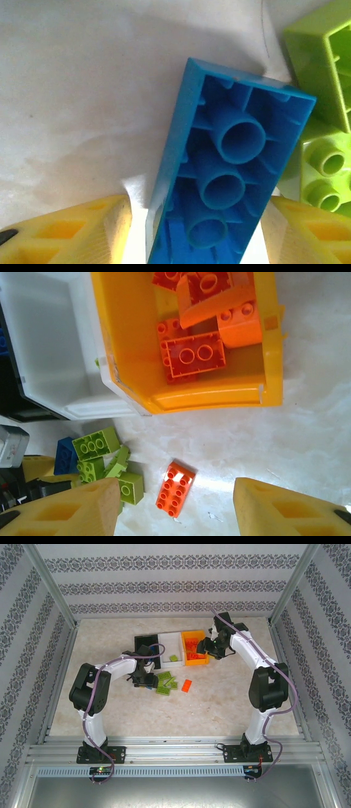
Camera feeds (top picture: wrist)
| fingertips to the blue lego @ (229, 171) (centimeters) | 3.3 |
